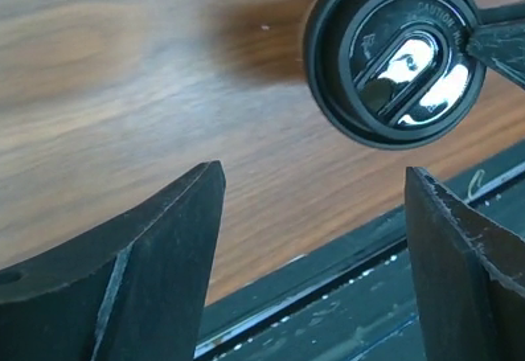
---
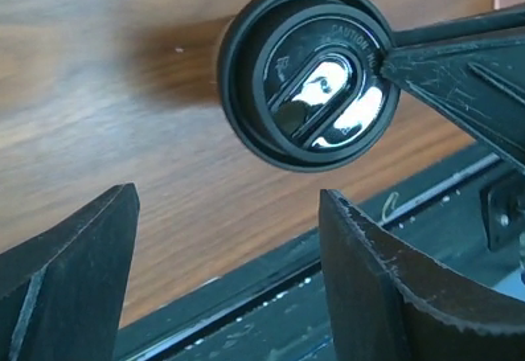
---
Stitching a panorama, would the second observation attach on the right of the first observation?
yes

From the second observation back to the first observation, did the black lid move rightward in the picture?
yes

